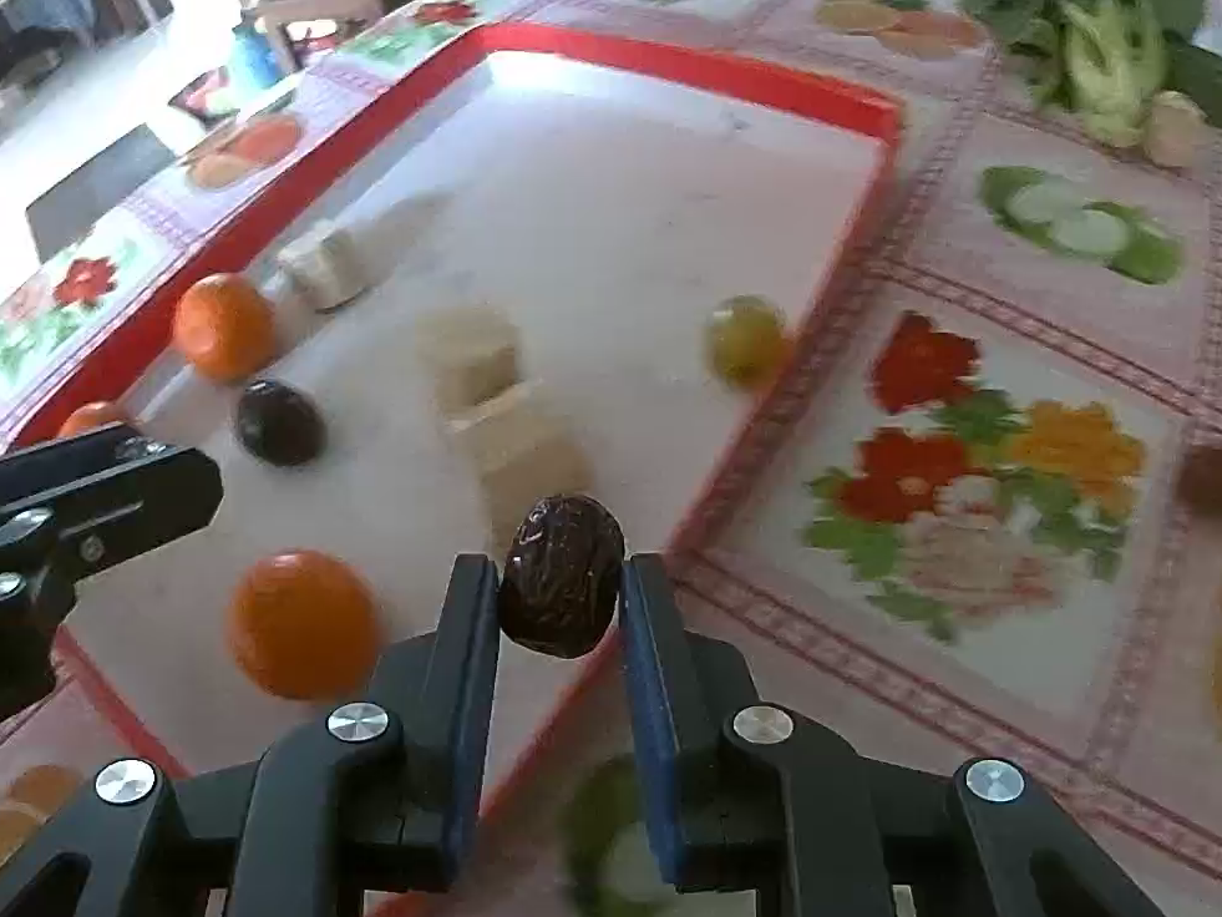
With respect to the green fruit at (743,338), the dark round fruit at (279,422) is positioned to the left in the frame.
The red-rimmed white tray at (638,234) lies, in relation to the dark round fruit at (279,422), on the right side of it in the image.
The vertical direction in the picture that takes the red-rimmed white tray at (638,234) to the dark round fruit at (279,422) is down.
